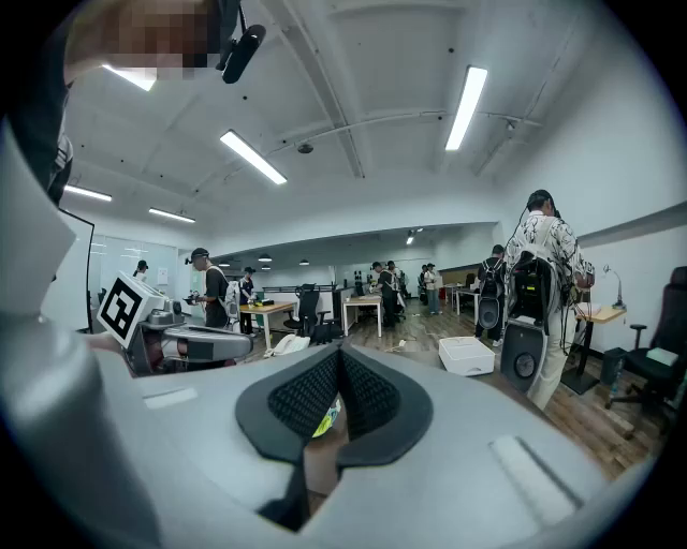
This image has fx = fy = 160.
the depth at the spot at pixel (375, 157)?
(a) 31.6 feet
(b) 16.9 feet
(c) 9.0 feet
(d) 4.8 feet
(c)
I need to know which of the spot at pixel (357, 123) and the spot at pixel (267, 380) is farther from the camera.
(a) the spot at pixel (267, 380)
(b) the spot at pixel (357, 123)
(b)
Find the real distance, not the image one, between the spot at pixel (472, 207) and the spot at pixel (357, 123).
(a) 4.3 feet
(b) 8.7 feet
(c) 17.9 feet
(b)
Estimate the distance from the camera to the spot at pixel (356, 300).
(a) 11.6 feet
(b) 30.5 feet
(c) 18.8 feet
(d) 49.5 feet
(a)
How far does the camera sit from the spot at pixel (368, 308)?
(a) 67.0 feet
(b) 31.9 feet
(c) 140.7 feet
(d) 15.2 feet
(d)
